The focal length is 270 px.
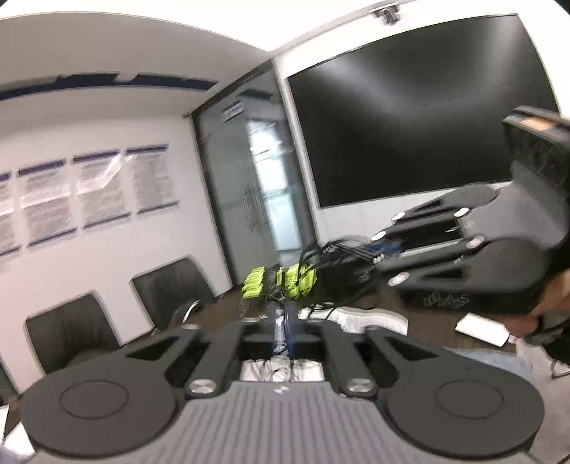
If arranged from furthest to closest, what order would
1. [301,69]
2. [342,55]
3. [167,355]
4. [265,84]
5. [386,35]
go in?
[265,84] → [301,69] → [342,55] → [386,35] → [167,355]

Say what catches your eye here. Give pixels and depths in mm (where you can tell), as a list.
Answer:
- brown table (421, 323): 610 mm
- big dark screen (410, 117): 1802 mm
- glass door (256, 186)
- white flat box (482, 330): 470 mm

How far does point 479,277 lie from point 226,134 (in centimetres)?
347.3

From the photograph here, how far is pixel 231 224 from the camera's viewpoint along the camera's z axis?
3.505m

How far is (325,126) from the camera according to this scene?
2.279 metres

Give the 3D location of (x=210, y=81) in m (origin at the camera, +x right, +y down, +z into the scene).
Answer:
(-0.867, -1.767, 2.719)

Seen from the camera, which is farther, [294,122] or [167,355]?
[294,122]

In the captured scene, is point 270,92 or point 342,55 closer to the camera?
point 342,55

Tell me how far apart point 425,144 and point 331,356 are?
214.7 centimetres

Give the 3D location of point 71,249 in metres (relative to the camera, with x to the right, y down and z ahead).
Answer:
(-2.162, 0.156, 2.085)

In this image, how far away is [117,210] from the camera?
252.9cm

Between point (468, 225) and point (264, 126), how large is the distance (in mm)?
3020

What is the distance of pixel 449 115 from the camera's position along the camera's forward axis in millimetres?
1609

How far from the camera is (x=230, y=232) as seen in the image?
11.624 ft

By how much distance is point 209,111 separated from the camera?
3.265 meters

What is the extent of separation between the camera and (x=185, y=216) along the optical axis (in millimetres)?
3219

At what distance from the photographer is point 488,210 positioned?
0.434 ft

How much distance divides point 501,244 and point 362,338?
0.090 m
